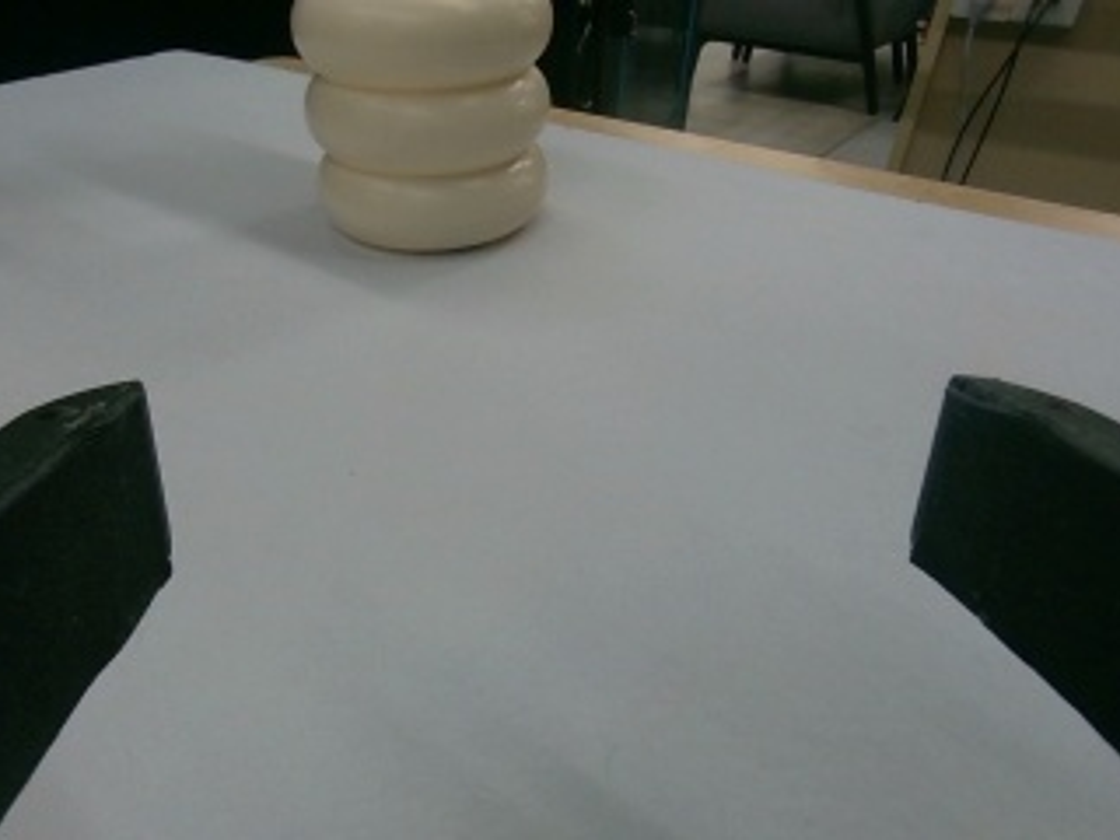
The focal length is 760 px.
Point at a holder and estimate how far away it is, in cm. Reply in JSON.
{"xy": [428, 120], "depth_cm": 28.9}
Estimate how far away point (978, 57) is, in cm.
123.6
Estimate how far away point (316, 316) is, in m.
0.283
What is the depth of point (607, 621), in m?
0.170
